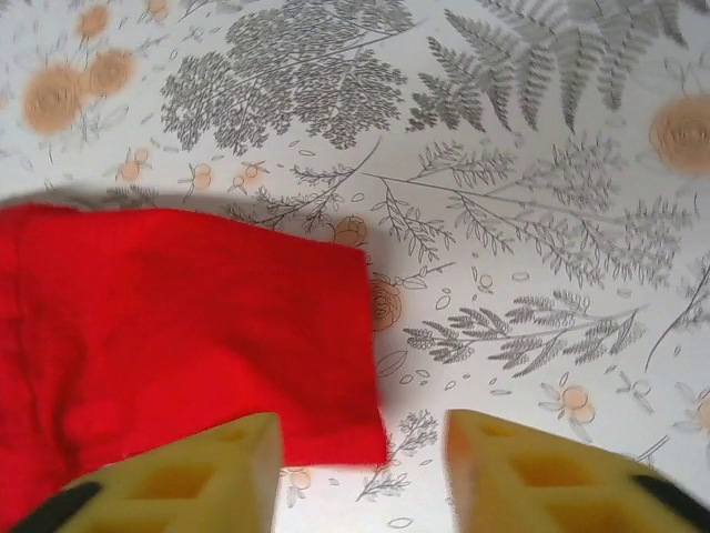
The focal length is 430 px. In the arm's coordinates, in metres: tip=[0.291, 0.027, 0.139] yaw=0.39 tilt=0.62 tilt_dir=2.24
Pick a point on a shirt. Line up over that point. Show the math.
Shirt: pixel (199, 333)
Where the gripper would land: (409, 376)
Gap right in the image ~ -0.093 m
Gap up in the image ~ 0.022 m
Image right, in the arm's axes = (cos(yaw), sin(yaw)) = (cos(0.39), sin(0.39)) = (0.925, 0.380)
Image up, in the arm's axes = (-sin(yaw), cos(yaw)) = (-0.380, 0.925)
Move = gap right * image right + gap up * image up = -0.093 * (0.925, 0.380) + 0.022 * (-0.380, 0.925) = (-0.094, -0.015) m
Target = tip + move = (0.291, 0.027) + (-0.094, -0.015) = (0.197, 0.012) m
Length of the move = sqrt((-0.094)**2 + (-0.015)**2) = 0.095 m
Lined up before moving (within 0.02 m)? 0.095 >= 0.02, so no
